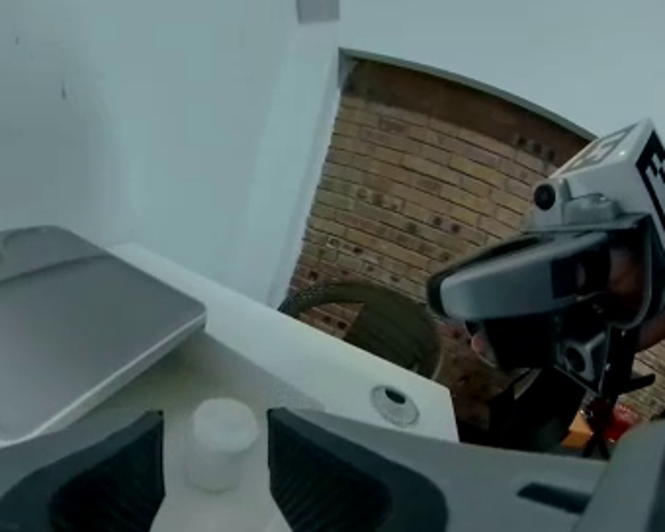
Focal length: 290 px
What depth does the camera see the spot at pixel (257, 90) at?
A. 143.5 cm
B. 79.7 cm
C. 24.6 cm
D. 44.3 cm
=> B.
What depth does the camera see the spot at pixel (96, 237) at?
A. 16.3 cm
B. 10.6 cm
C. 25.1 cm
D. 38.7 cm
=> D.
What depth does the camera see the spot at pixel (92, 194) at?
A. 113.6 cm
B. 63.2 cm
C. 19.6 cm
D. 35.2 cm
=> D.
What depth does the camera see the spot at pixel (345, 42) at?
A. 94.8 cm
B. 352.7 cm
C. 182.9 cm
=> A.
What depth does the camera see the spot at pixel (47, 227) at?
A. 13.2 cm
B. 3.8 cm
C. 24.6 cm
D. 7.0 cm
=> C.
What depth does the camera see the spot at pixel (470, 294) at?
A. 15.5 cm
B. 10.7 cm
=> A.
